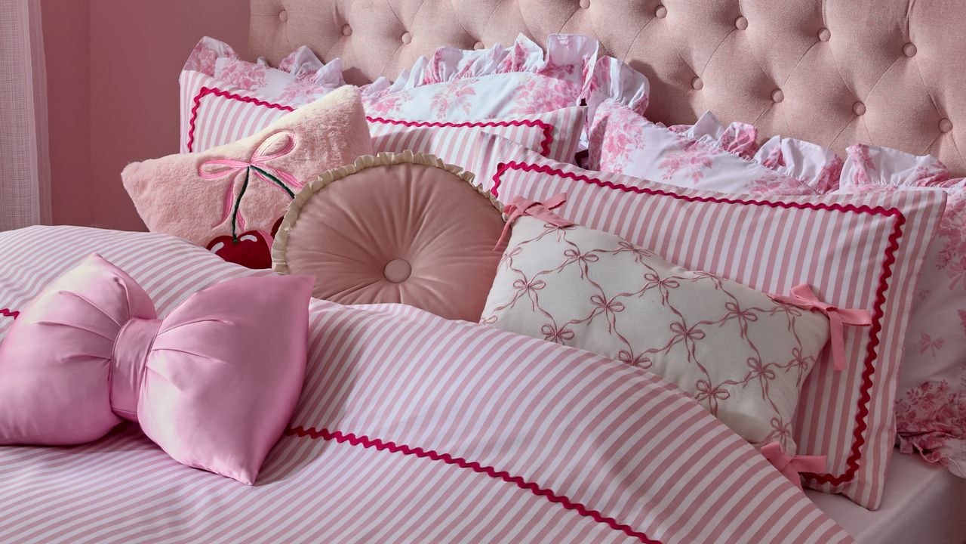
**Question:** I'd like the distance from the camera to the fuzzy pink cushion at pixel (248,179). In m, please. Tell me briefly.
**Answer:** Estimated at 2.35 metres.

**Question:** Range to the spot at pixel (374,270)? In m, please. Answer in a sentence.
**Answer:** The spot at pixel (374,270) sits about 2.08 metres away.

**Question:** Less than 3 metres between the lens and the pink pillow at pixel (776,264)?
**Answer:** Yes.

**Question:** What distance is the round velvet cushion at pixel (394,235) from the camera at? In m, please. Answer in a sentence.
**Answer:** The round velvet cushion at pixel (394,235) sits about 2.08 metres away.

